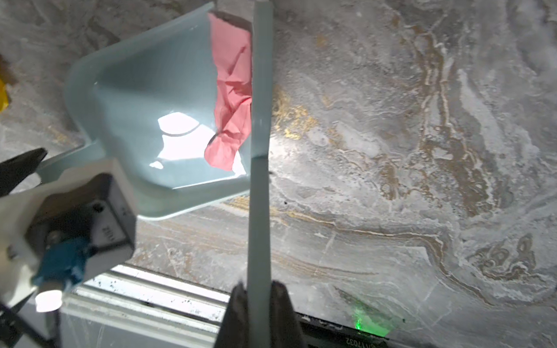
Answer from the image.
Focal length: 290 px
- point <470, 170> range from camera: 9.1 in
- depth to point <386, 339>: 13.0 in
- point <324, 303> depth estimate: 12.1 in
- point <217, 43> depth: 7.3 in
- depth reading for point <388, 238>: 10.5 in
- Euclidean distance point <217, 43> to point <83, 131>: 4.8 in
